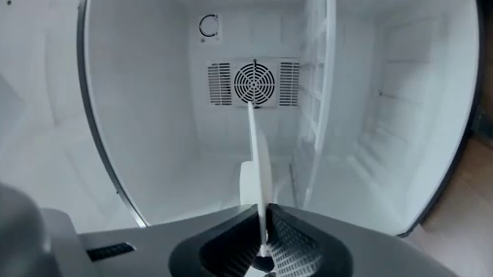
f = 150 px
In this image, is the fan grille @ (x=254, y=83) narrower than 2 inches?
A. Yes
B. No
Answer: B
